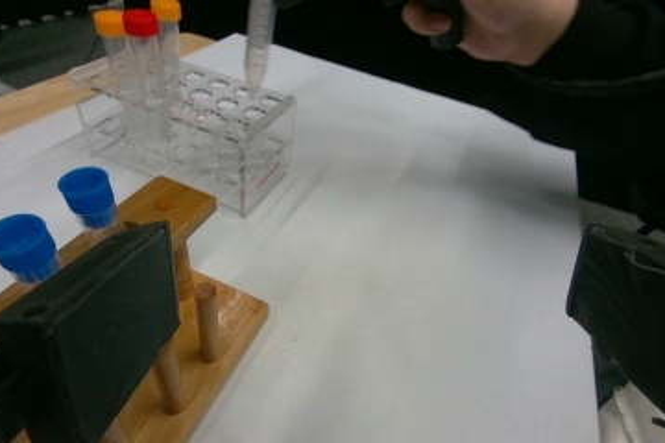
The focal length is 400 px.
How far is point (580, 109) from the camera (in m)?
0.318
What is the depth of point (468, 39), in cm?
29.8
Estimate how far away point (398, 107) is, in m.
0.502
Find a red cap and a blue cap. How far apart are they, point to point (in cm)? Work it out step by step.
Red cap: pixel (139, 21), depth ≈ 25.4 cm
Blue cap: pixel (17, 239), depth ≈ 12.3 cm
Gap in the image plane ≈ 13.6 cm
Depth gap = 25.4 − 12.3 = 13.1 cm
Straight-line distance = √(gap in the image plane² + depth gap²) = √(13.6² + 13.1²) = 18.9 cm
